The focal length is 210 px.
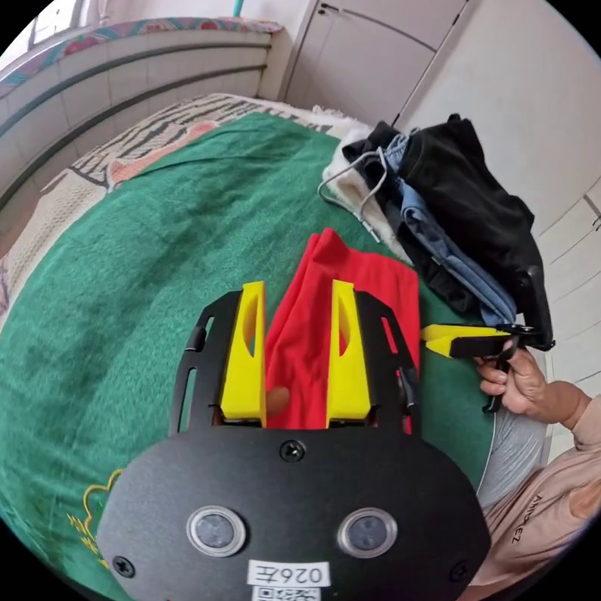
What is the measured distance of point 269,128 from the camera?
1.591ft

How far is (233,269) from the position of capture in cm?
30.7

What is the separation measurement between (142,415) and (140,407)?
11 mm

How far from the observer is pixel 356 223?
1.381ft

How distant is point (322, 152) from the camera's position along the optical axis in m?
0.500

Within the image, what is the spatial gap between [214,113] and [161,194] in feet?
1.505

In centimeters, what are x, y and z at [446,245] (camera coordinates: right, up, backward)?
(28.6, 10.4, -35.2)

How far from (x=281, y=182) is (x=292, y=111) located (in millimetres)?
480

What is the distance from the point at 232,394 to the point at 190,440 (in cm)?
2.3

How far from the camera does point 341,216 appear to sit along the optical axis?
0.415 metres

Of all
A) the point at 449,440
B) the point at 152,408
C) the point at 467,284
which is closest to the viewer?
the point at 152,408

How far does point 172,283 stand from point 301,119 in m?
0.694

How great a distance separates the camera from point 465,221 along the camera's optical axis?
0.278 metres

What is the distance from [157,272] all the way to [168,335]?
9.9cm

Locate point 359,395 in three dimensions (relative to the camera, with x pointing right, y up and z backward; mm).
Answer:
(21, -34, -70)

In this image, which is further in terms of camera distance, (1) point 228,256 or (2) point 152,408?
(1) point 228,256

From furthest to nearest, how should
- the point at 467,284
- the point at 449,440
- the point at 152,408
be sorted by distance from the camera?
the point at 467,284 > the point at 449,440 > the point at 152,408

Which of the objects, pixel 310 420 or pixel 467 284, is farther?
pixel 467 284

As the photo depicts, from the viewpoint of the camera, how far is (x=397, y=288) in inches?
13.55

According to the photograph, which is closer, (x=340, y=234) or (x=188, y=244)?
(x=188, y=244)

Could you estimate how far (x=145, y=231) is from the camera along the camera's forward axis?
10.90 inches

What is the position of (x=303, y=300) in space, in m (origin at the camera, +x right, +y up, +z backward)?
(0.004, -0.001, -0.290)

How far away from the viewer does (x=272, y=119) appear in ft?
1.693
